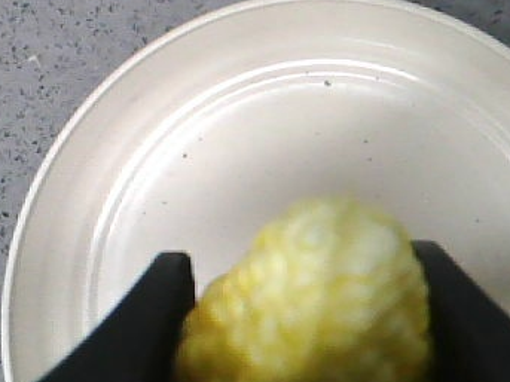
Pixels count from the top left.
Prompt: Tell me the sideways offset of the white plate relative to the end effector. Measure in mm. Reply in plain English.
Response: The side offset from the fingertips to the white plate works out to 5 millimeters to the left.

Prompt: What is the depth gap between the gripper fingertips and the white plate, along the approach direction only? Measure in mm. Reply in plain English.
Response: The forward distance from the fingertips along the approach axis to the white plate is 122 millimeters.

